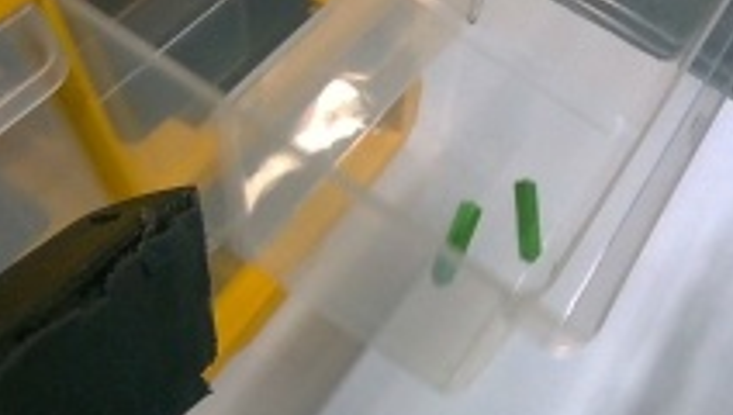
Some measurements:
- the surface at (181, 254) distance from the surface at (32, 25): 77 mm
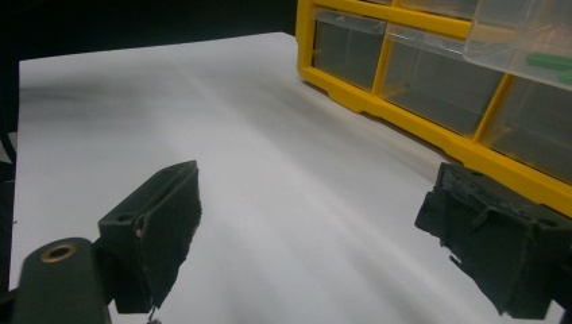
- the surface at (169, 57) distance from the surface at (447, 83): 446 mm
